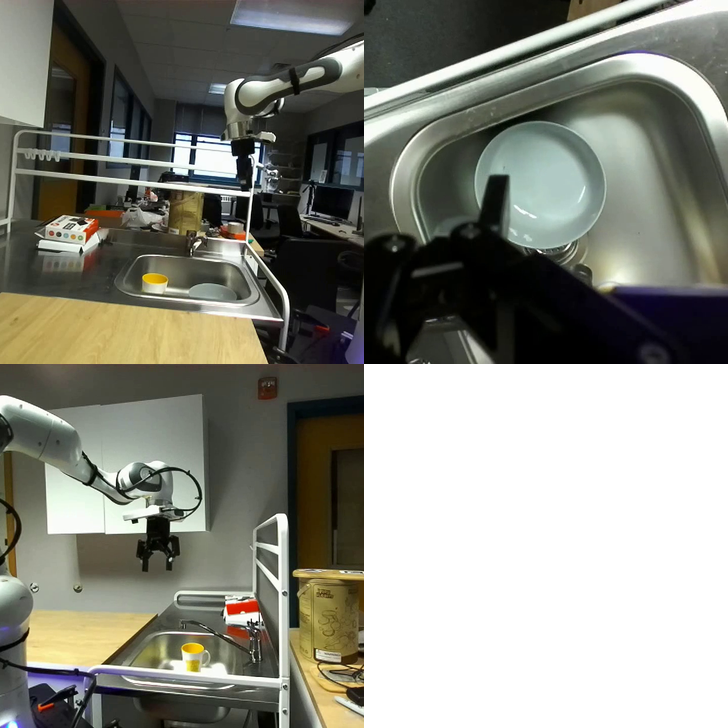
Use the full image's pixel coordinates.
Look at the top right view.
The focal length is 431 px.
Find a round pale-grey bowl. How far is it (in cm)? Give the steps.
Location: (547, 176)
Endpoints: (500, 133), (584, 234)
Size in pixels = sqrt((584 - 500)**2 + (234 - 133)**2) = 131 px
True size ~ 18.3 cm
Depth = focal length * true size / size in pixels = 431 * 18.3 / 131 = 60.2 cm
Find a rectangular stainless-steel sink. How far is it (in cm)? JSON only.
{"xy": [662, 193], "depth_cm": 63.3}
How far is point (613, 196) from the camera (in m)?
0.642
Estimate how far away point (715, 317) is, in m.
0.089
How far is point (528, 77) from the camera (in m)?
0.459
